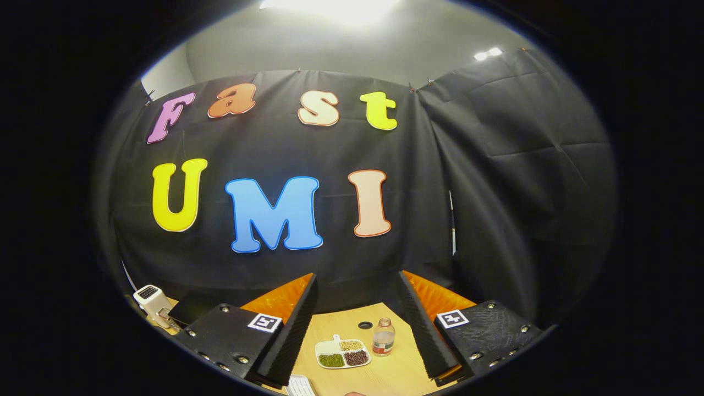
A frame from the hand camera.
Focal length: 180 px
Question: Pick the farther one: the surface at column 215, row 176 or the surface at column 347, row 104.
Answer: the surface at column 347, row 104

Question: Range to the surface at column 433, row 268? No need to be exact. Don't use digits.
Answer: sixty-nine centimetres

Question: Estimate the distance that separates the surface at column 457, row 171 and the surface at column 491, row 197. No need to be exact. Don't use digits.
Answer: twenty centimetres

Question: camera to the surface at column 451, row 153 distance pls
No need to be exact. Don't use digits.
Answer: sixty-seven centimetres

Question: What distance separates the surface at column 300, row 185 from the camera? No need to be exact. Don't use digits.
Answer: fifty-eight centimetres

